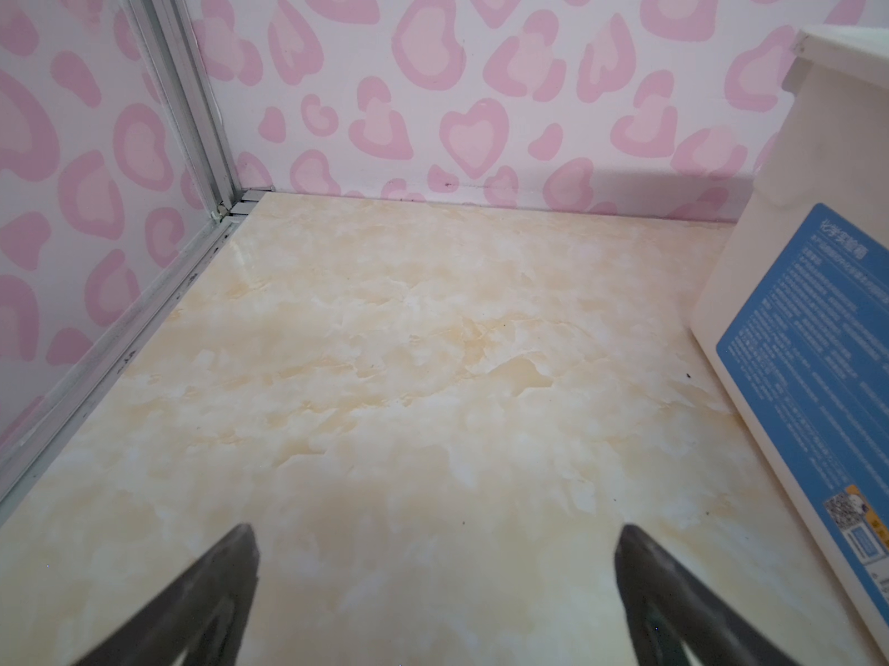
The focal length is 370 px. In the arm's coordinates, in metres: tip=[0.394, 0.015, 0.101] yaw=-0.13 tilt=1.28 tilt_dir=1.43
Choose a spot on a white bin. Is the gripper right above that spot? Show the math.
White bin: at (836, 288)
Spot straight below the gripper: (422, 631)
Error right in the image ≈ 0.187 m
Error up in the image ≈ 0.102 m
Image right, in the arm's axes = (cos(yaw), sin(yaw)) = (cos(-0.13), sin(-0.13)) = (0.992, -0.130)
Image up, in the arm's axes = (-sin(yaw), cos(yaw)) = (0.130, 0.992)
Move = error right × image right + error up × image up = 0.187 × (0.992, -0.130) + 0.102 × (0.130, 0.992) = (0.199, 0.077) m
Goal = tip + move = (0.394, 0.015) + (0.199, 0.077) = (0.593, 0.092) m
Length of the move = √(0.199² + 0.077²) = 0.213 m
Lined up (within 0.02 m)? 0.213 ≥ 0.02, so no
